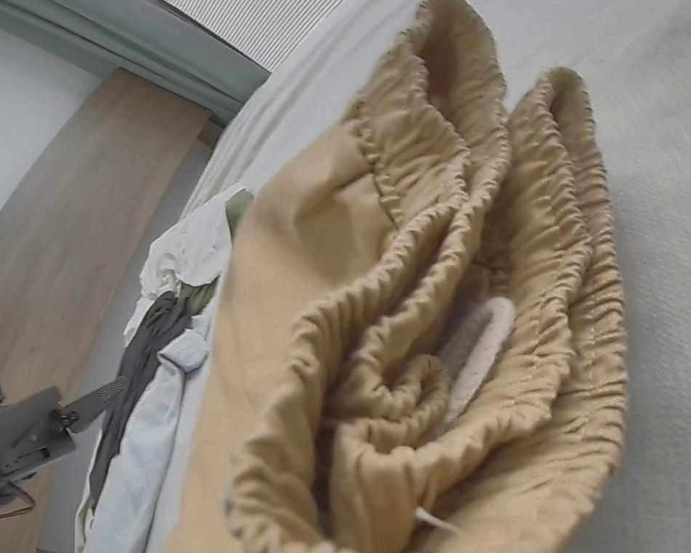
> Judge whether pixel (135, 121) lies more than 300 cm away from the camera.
Nope
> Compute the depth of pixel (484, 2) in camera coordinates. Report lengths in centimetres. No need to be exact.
24 cm
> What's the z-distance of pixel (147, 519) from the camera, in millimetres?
310 mm
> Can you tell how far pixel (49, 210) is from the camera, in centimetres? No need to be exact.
89 cm
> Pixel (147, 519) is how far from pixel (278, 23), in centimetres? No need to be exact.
136 cm
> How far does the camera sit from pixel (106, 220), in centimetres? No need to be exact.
98 cm
